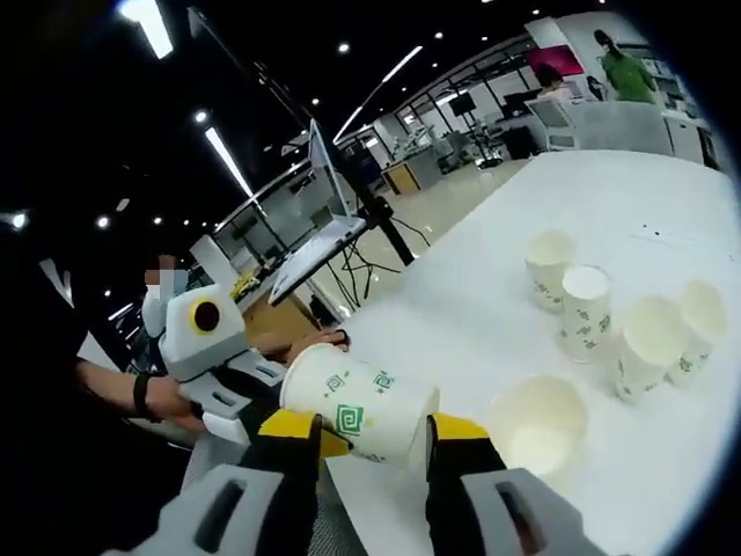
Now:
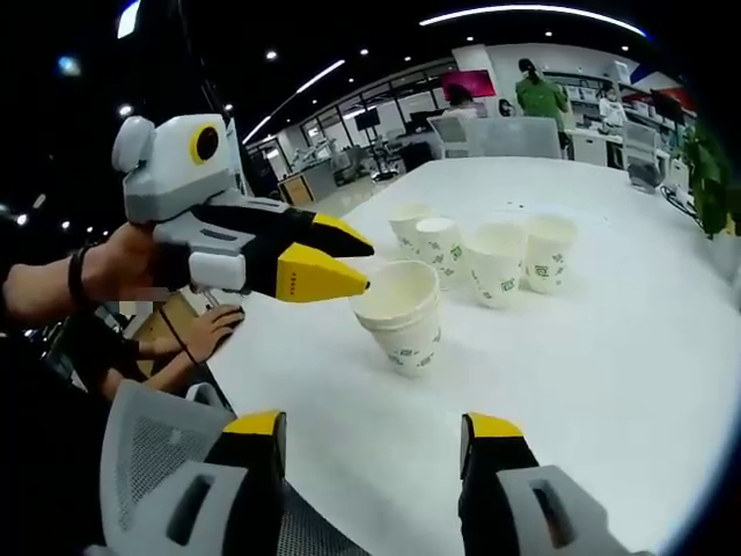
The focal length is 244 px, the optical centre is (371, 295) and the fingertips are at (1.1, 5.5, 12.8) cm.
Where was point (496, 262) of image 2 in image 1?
[648, 368]
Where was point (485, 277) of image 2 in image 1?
[632, 375]
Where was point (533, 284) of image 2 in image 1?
[672, 375]
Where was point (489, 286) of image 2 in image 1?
[632, 384]
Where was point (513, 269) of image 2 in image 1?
[662, 374]
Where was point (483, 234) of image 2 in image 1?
[638, 314]
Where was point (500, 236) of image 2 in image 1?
[657, 322]
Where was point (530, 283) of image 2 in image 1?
[671, 374]
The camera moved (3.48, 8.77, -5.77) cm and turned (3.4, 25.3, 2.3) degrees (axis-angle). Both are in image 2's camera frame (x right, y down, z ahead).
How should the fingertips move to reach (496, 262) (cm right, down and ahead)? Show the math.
Same point in image 1: (648, 368)
Lens distortion: too large to triangulate
Estimated depth: about 21.6 cm
Right of the camera: about 12.2 cm
Down from the camera: about -3.3 cm
From the fingertips = (right, down, depth) - fingertips = (12.2, -3.3, 21.6) - (1.1, 5.5, 12.8) = (11.1, -8.8, 8.8) cm
If I closed now, would that point be between the fingertips? no
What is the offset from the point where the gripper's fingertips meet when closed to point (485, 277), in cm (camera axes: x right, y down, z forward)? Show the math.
Same point in image 1: (632, 375)
Lens distortion: too large to triangulate
Estimated depth: about 24.1 cm
Right of the camera: about 12.2 cm
Down from the camera: about -1.9 cm
From the fingertips = (right, down, depth) - fingertips = (12.2, -1.9, 24.1) - (1.1, 5.5, 12.8) = (11.1, -7.4, 11.3) cm
If I closed now, would that point be between the fingertips? no
